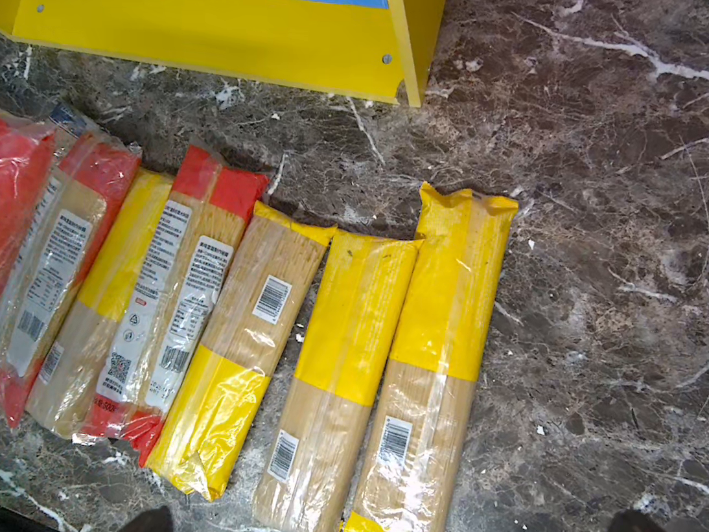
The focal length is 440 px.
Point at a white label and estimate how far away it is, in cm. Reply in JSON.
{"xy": [70, 234], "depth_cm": 43.2}
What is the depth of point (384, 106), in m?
0.446
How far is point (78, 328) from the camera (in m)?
0.436
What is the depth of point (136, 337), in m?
0.423
